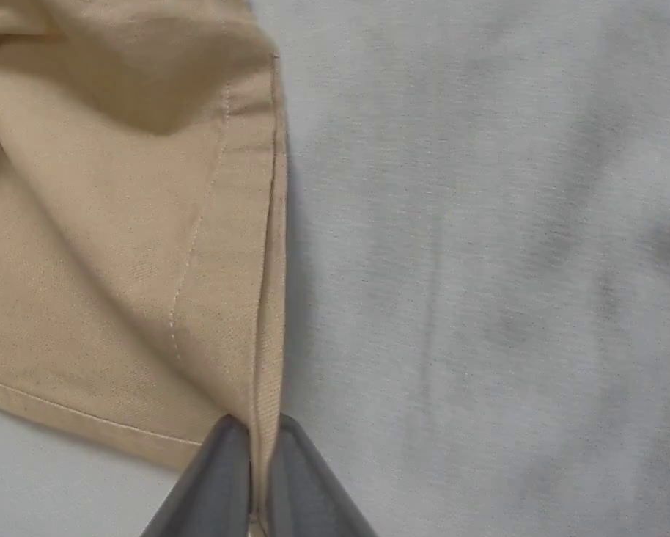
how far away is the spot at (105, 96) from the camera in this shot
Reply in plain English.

I'd estimate 12.1 centimetres.

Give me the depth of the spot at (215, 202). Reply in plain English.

Close to 11.8 centimetres.

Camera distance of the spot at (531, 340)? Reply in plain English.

Looks like 11.4 centimetres.

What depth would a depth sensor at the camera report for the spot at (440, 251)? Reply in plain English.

It's about 12.3 centimetres away.

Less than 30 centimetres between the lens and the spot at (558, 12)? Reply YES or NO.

YES.

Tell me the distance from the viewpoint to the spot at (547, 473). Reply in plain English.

The spot at (547, 473) sits about 11.1 centimetres away.

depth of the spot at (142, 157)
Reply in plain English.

About 12.4 centimetres from the camera.

